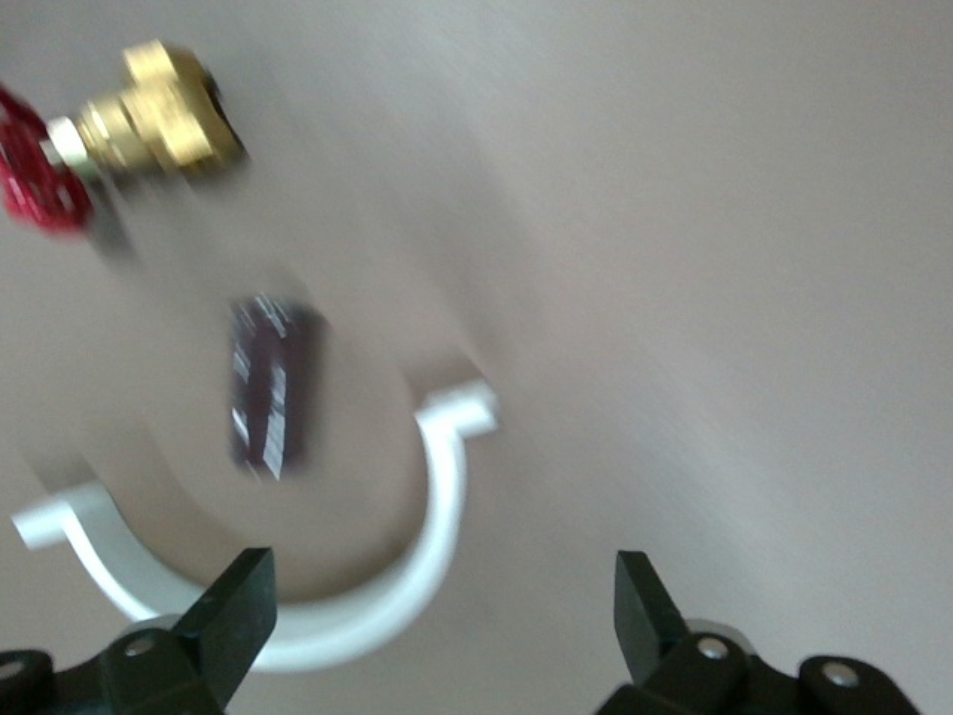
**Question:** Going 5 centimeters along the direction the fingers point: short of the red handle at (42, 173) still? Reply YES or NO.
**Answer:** NO

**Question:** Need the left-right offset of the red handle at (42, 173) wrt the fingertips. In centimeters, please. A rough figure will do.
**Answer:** 14 centimeters left to line up with the red handle at (42, 173).

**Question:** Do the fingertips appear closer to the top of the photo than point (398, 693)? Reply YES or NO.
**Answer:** YES.

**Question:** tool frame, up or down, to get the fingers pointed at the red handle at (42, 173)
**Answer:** In the gripper's own frame, pointing straight at the red handle at (42, 173) requires the gripper to move up.

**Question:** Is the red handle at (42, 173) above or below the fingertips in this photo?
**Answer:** In the photo, the red handle at (42, 173) is above the fingertips.

